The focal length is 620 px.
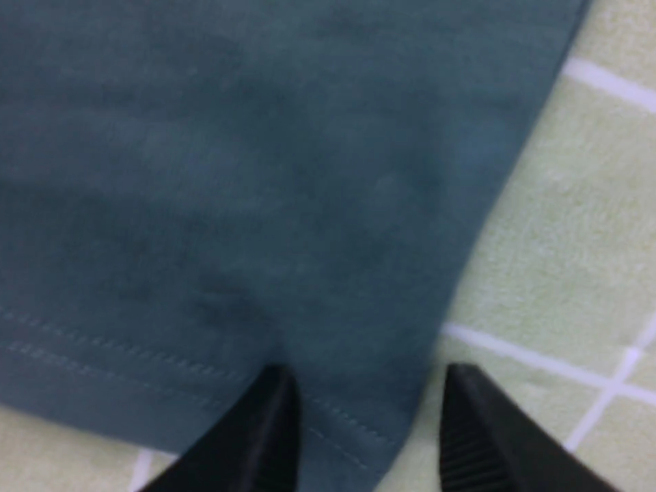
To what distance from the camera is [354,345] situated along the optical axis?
0.358 feet

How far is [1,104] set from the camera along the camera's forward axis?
96 millimetres

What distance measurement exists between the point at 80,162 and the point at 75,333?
3.2cm

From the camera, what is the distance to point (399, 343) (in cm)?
10.8

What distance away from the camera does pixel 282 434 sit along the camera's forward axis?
10.4cm

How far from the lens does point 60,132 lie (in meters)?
0.097

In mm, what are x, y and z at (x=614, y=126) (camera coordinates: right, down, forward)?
(43, -18, 92)

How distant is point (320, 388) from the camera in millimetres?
113

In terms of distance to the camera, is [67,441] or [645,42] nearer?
[645,42]

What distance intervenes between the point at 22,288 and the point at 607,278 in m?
0.100

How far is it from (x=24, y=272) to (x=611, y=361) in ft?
0.342

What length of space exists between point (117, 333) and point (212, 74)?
5.0 cm

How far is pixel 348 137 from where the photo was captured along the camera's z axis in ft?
0.309

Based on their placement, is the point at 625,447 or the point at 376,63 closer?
the point at 376,63

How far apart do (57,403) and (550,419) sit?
0.307 feet

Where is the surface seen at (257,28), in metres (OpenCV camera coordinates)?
(-0.010, -0.031, 0.089)

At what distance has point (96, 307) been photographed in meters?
0.109

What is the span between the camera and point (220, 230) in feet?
0.334

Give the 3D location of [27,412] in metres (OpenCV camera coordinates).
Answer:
(-0.057, 0.032, 0.120)

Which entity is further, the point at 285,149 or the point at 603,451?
the point at 603,451

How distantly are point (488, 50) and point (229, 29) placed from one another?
0.121ft
